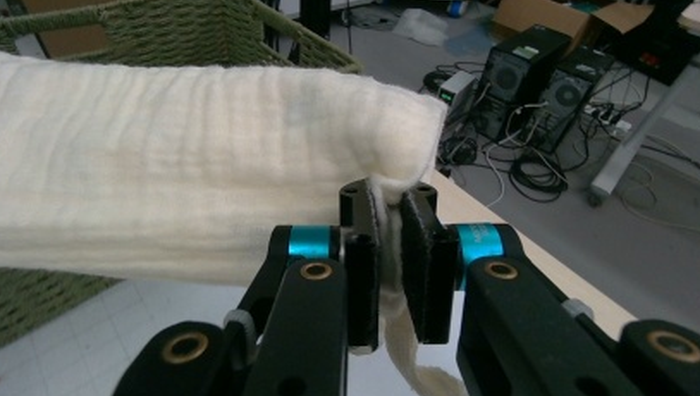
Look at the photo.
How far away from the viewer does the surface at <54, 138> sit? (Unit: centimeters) 13.4
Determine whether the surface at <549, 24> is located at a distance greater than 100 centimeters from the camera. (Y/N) Y.
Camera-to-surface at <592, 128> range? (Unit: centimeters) 171.9
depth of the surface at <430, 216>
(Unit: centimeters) 8.7
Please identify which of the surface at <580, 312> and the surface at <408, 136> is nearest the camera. surface at <580, 312>
